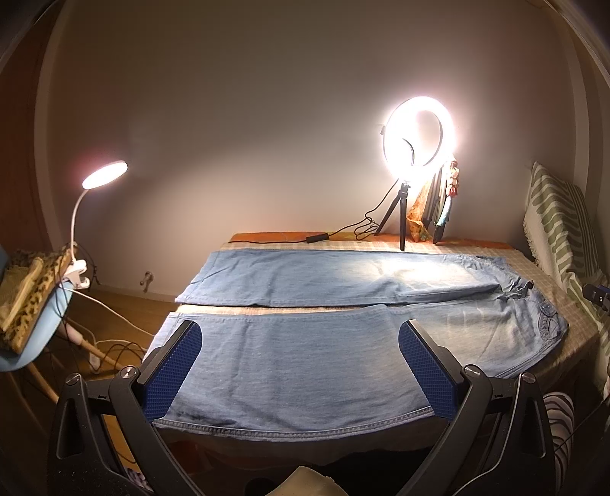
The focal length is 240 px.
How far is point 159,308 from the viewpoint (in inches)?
33.60

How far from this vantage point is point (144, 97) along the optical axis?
529 millimetres

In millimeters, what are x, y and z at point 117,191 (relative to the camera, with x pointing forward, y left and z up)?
(688, 729, 247)

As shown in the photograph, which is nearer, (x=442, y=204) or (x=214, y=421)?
(x=214, y=421)

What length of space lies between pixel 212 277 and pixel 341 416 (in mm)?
388

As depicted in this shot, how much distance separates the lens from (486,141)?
1.846 feet

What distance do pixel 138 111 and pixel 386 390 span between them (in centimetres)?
99.5

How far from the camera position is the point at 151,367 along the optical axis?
0.067 meters

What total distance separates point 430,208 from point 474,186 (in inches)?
9.45

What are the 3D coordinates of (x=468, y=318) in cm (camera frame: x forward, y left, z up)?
(34.8, -31.3, -12.1)

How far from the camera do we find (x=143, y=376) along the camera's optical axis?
62 millimetres

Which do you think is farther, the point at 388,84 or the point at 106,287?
the point at 106,287

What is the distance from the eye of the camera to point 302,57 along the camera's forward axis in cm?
49.0

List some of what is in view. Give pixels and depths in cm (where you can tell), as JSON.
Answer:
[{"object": "clip lamp", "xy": [103, 174]}, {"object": "chair", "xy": [45, 332]}, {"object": "tripod", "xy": [403, 213], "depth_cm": 63.2}]

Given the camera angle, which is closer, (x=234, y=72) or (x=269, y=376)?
(x=269, y=376)

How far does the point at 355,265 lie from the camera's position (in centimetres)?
53.5

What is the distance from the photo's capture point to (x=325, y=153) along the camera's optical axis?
2.043 feet

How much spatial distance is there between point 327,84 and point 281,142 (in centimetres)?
22.0
